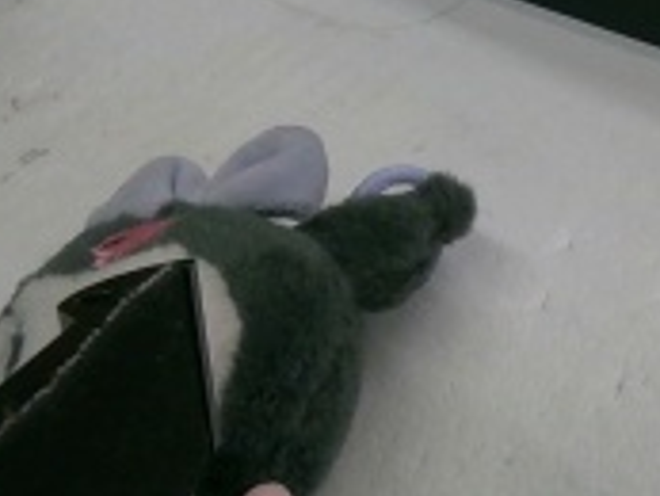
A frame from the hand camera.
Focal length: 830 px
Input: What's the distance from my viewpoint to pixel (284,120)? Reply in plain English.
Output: The distance from the camera to pixel (284,120) is 25 centimetres.
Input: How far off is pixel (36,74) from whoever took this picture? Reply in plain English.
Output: The estimated depth of pixel (36,74) from the camera is 30 centimetres.
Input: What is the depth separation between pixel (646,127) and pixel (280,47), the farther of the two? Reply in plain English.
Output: The depth of pixel (280,47) exceeds that of pixel (646,127) by 7 centimetres.
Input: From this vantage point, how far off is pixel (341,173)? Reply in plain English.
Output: From the viewpoint of this photo, pixel (341,173) is 23 centimetres away.
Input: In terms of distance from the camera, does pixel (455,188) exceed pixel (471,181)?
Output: Nope
